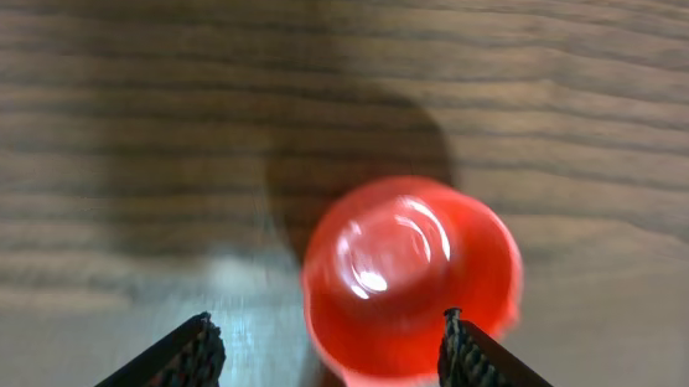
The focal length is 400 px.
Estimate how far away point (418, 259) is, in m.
0.139
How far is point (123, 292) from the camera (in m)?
0.132
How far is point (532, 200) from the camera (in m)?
0.155
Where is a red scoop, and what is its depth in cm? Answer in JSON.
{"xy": [412, 274], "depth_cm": 13.9}
